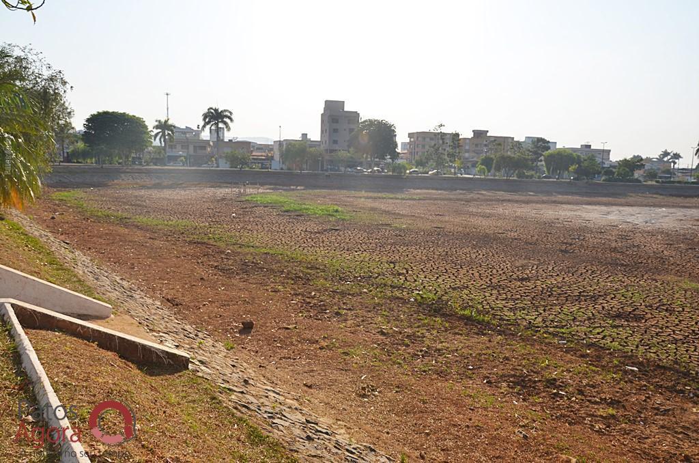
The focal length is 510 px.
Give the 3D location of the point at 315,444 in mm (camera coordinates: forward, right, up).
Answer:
(5984, -403, -2484)

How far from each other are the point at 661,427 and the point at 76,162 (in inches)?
3151

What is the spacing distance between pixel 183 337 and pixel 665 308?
474 inches

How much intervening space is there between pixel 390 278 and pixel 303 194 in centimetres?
3326

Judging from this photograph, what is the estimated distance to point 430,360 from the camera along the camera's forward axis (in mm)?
9820

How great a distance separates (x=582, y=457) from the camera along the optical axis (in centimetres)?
682

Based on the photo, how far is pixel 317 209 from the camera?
108 ft

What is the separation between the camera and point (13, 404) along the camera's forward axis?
174 inches

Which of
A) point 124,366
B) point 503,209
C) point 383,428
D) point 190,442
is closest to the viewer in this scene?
point 190,442

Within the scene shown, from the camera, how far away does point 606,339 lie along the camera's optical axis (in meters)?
11.0

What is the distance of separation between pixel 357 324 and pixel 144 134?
210 ft

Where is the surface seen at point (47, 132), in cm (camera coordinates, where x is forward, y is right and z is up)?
(1064, -627, 205)

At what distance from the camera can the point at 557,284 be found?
51.4ft

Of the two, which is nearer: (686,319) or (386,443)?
(386,443)

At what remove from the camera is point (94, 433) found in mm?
4281

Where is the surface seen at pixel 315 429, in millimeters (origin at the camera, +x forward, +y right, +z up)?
(6496, -428, -2514)

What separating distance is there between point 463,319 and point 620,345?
3.28 m

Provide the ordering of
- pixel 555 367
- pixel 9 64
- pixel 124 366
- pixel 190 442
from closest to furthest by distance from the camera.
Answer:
pixel 190 442, pixel 124 366, pixel 555 367, pixel 9 64

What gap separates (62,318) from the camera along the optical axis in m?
6.41

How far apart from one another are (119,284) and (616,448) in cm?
1066

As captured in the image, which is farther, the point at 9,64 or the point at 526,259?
the point at 9,64

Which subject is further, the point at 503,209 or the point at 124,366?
the point at 503,209

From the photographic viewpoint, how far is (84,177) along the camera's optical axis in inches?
1957
